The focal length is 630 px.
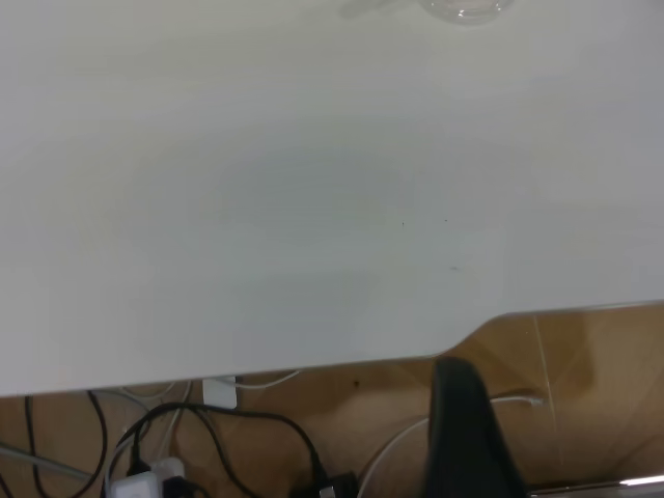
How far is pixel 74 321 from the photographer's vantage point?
0.438 meters

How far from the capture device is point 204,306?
439 millimetres

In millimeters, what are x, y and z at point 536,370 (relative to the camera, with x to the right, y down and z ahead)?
(390, 226, 1260)

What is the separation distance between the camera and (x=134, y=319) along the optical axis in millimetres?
438

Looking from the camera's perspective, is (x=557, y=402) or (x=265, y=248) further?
(x=557, y=402)

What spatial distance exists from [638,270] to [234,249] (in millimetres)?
281

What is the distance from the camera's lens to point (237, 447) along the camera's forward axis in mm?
1199

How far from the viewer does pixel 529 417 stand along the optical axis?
124.2cm

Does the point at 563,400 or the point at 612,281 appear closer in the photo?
the point at 612,281

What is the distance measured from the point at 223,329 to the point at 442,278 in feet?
0.509

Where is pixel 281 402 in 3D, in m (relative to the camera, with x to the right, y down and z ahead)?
(-0.110, 0.278, 1.215)

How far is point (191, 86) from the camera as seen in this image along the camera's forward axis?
0.481 meters

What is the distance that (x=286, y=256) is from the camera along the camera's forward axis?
1.468ft

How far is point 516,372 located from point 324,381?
1.245 feet

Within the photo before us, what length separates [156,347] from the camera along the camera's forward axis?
0.433 metres

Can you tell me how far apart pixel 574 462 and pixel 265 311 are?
3.293 ft

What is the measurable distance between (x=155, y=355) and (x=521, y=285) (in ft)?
0.836

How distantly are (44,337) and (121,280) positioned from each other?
2.47 inches

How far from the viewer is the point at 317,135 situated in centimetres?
47.1

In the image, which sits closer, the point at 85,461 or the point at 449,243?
the point at 449,243

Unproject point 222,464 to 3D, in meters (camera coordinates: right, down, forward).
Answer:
(-0.217, 0.388, 1.194)
